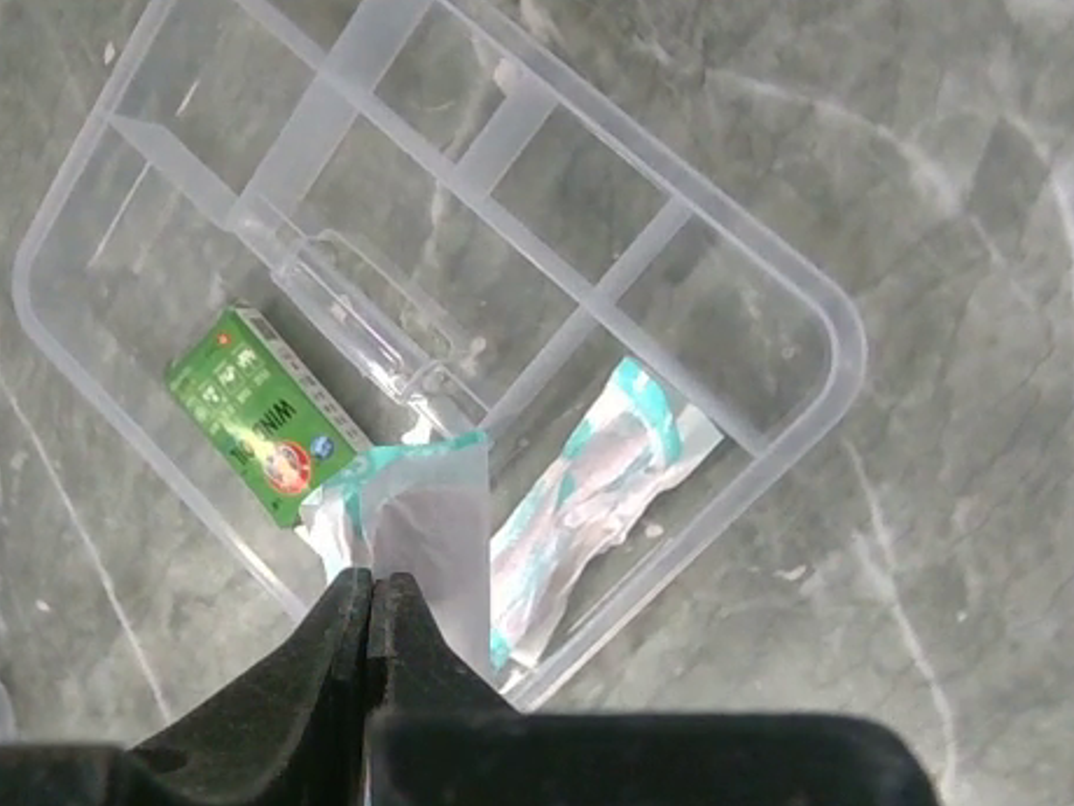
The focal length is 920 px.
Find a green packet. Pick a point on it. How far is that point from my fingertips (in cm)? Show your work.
Where the fingertips would meet: at (393, 585), depth: about 14.9 cm
Green packet: at (246, 388), depth: about 25.7 cm
Forward = object depth - fingertip depth = 25.7 - 14.9 = 10.8 cm
Right of the fingertips: about -4.3 cm
Down from the fingertips: about -4.3 cm
Total distance = sqrt(forward^2 + right^2 + down^2) = sqrt(10.8^2 + (-4.3)^2 + (-4.3)^2) = 12.4 cm
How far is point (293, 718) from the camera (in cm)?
8.7
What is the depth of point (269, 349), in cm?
25.7
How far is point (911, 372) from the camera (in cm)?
21.0
